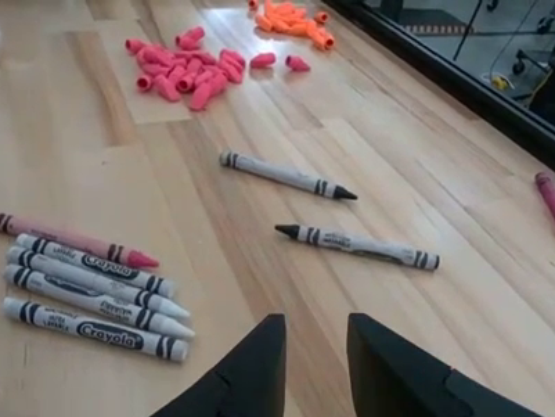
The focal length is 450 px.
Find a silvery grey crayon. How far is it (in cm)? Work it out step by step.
Position in the image: (82, 326)
Opposite edges: (3, 306), (187, 353)
Size in pixels = sqrt((187 - 3)^2 + (353 - 306)^2) = 190 px
Physical size: about 8.1 cm
Depth = focal length * physical size / size in pixels = 450 * 8.1 / 190 = 19.2 cm
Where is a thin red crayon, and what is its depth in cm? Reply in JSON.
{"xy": [547, 187], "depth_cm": 31.7}
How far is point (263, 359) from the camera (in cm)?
7.8
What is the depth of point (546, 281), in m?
0.254
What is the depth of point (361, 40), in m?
0.500
